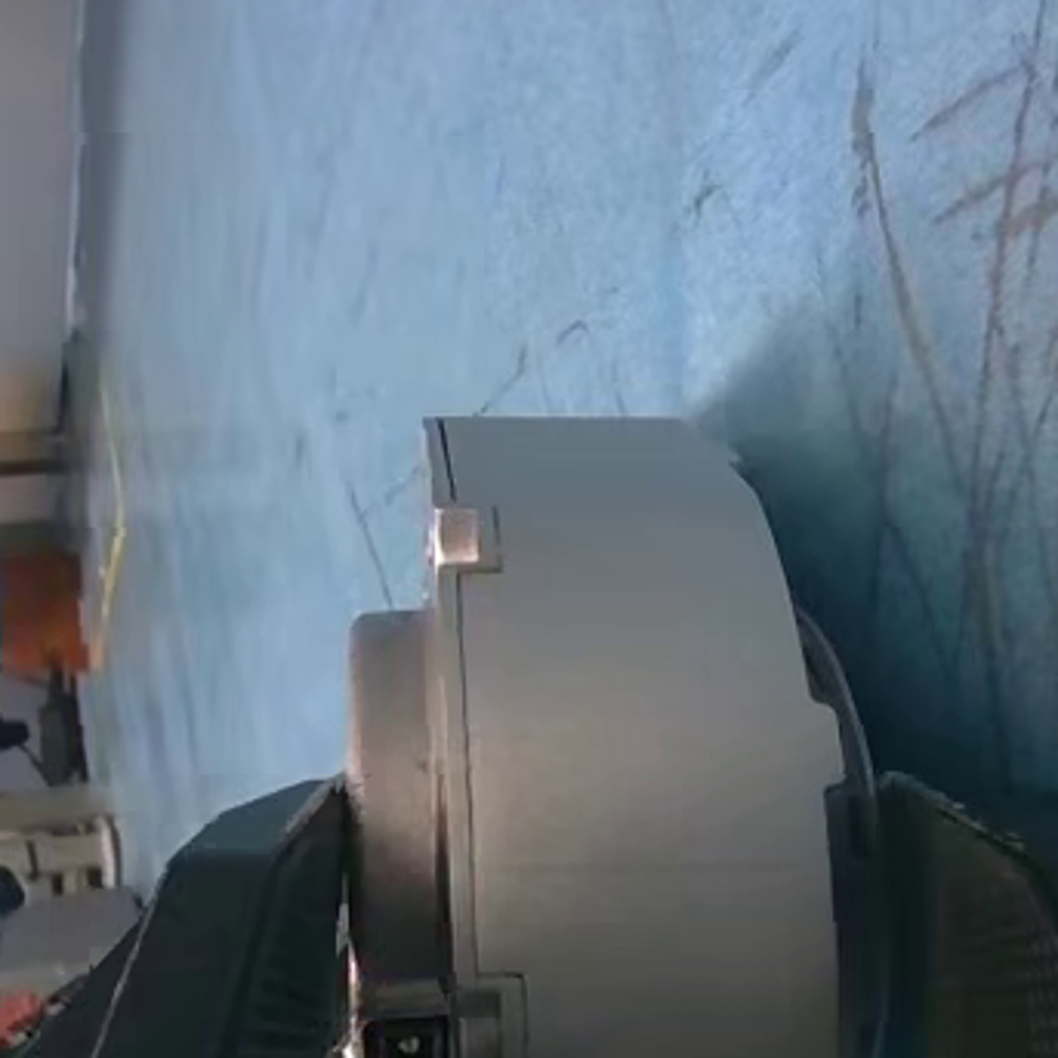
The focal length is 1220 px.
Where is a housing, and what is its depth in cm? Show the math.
Position in the image: (624, 896)
Edge pixels: (356, 911), (831, 911)
Span in the image = 831 - 356 = 475 px
Actual span ≈ 3.6 cm
Distance = focal length * actual span / span in the image = 1220 * 3.6 / 475 = 9.2 cm
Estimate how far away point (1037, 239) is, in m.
0.094
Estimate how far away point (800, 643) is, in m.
0.109
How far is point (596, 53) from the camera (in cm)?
15.4
